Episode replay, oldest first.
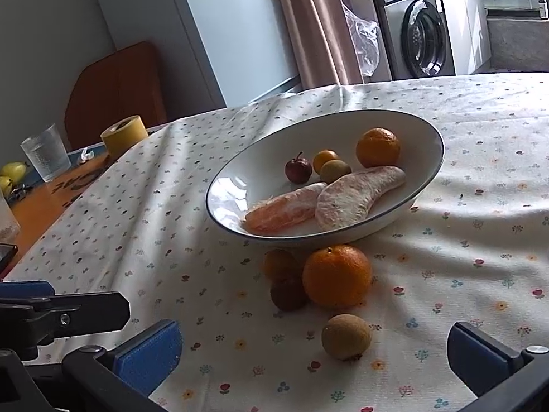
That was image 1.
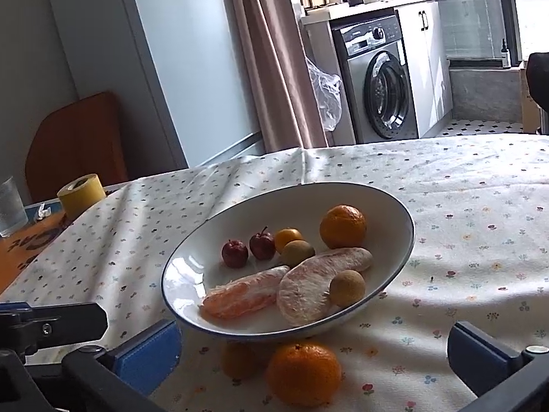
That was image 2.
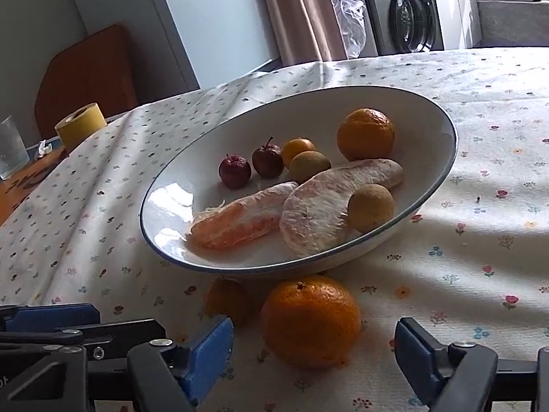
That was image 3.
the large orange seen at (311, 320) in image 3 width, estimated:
41 millimetres
